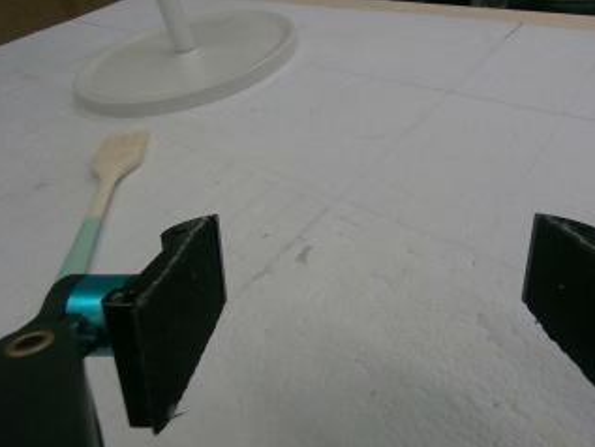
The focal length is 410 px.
[INFO] point (184, 245) depth from viewpoint: 8.5 centimeters.
[INFO] Euclidean distance point (77, 156) to point (177, 416): 22.4 centimeters.
[INFO] point (77, 156) camera range: 30.1 centimeters.
[INFO] point (453, 337) distance from viewpoint: 14.2 centimeters.
[INFO] depth to point (331, 297): 16.6 centimeters.
[INFO] point (177, 416) vs point (413, 91) closest: Point (177, 416).
[INFO] point (380, 387) → point (453, 337) length: 3.2 centimeters.
